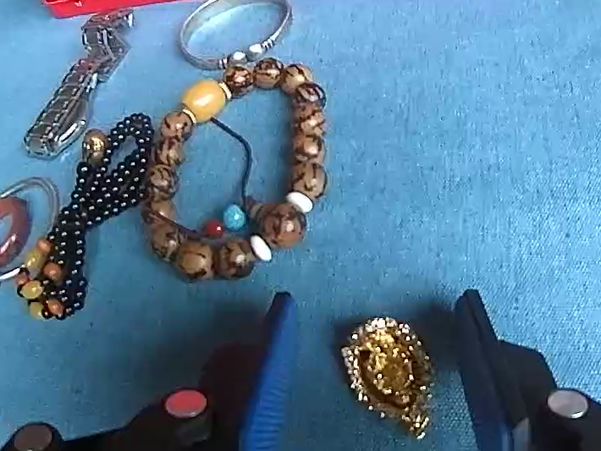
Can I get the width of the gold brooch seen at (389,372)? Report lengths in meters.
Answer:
0.024 meters.
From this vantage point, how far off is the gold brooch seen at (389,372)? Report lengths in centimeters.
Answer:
11.8 centimeters.
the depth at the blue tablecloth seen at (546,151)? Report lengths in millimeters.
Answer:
155 millimeters.
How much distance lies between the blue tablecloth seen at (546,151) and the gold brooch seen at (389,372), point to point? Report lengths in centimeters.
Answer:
8.2 centimeters.
